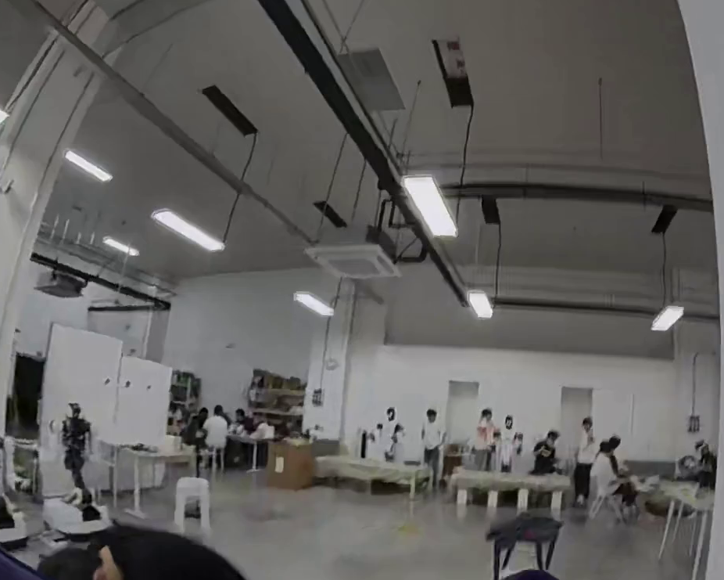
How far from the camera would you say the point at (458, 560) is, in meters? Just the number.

3.625

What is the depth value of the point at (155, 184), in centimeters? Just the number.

815.3

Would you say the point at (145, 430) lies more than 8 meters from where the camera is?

no

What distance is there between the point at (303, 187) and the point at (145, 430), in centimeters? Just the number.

491.2

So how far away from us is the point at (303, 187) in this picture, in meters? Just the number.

8.295

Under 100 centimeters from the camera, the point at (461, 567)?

no

